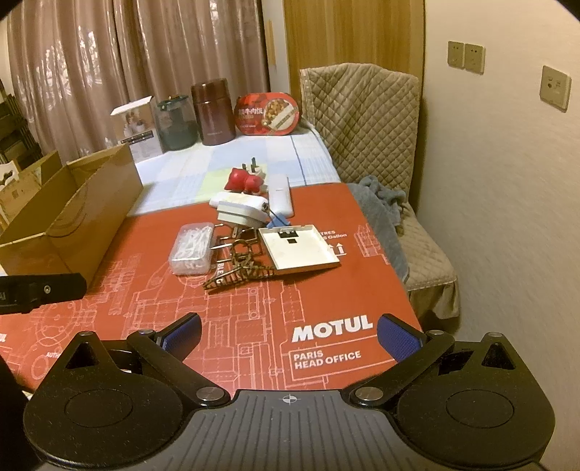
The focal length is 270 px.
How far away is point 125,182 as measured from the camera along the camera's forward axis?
20.11 inches

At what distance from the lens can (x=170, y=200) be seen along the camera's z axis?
1.771ft

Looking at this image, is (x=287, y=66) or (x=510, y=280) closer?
(x=510, y=280)

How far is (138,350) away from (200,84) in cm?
79.3

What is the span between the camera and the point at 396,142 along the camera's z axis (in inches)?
33.86

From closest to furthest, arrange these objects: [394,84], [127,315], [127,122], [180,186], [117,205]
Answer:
1. [127,315]
2. [117,205]
3. [180,186]
4. [127,122]
5. [394,84]

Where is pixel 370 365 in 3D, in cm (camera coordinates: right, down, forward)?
(8.4, 11.9, 25.4)

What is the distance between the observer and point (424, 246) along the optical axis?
32.11 inches

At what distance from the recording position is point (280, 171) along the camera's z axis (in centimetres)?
58.3

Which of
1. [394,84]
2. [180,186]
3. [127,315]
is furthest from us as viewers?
[394,84]

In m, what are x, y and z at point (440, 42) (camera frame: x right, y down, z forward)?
(0.513, -0.701, 0.600)

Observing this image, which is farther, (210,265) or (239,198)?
(239,198)

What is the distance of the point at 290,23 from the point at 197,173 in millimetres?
566

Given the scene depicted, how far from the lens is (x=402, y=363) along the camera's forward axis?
0.223 feet

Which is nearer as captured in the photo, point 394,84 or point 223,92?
point 223,92

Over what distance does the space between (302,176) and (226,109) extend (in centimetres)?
36.5

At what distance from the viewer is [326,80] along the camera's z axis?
72.6 cm

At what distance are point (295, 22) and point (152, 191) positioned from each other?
0.667m

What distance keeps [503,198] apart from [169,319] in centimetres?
83.4

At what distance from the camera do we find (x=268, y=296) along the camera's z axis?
0.336 metres

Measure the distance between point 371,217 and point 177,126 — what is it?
64.4 cm

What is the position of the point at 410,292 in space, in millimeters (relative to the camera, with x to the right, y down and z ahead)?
(362, 126, 744)

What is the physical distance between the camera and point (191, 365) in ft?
0.887
